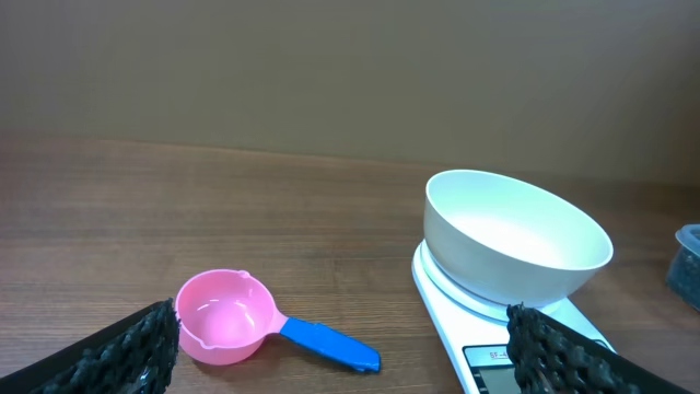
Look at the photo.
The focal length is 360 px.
Which way should the camera pan to bring the bowl at (518, 245) to the middle of the frame: left or right? right
If the camera had to face away from the scale at (470, 319), which way would it rotate, right or left? left
If you cut the photo in half but wanted to keep the part of the scale at (470, 319), which half would you keep, right or left? right
